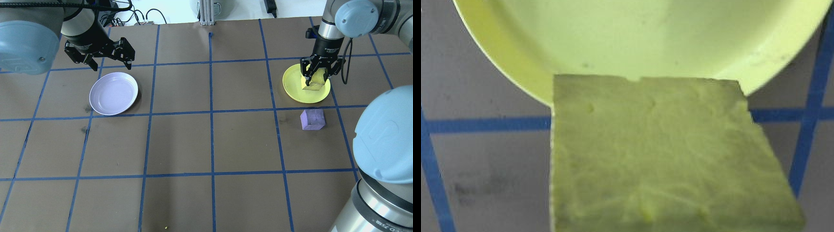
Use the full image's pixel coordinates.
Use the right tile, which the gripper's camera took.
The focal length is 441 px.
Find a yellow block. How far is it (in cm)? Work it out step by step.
Location: (660, 189)
Endpoints: (550, 199), (795, 199)
Size in the image = 795 − 550 = 245 px
Physical size ≈ 6.1 cm
Distance = focal length × physical size / size in the image = 441 × 6.1 / 245 = 11.0 cm
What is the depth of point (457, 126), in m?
0.254
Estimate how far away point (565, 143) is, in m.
0.120
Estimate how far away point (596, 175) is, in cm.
11.1
